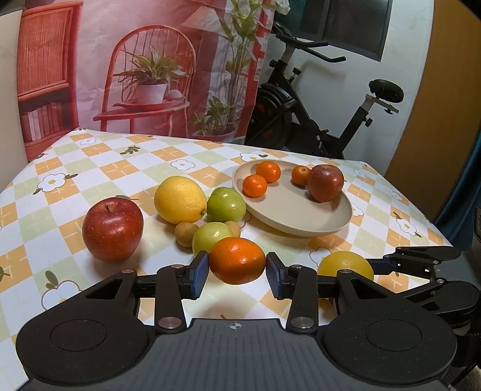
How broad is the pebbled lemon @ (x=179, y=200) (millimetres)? 60 millimetres
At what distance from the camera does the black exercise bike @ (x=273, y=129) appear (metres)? 1.394 metres
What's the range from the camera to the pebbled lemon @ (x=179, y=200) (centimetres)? 23.7 centimetres
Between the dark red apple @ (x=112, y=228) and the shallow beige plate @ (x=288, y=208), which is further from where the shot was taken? the shallow beige plate
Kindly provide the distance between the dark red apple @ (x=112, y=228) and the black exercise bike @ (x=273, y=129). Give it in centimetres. 136.2 centimetres
